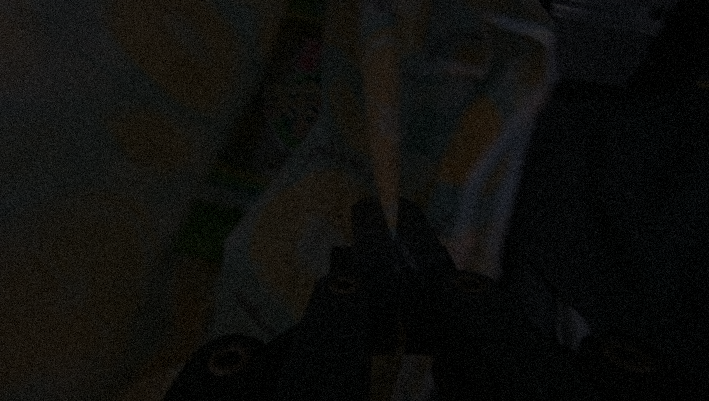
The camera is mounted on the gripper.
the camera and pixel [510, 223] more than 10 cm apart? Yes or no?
Yes

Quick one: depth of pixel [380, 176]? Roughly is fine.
About 10 cm

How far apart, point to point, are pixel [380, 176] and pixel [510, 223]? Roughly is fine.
About 15 cm

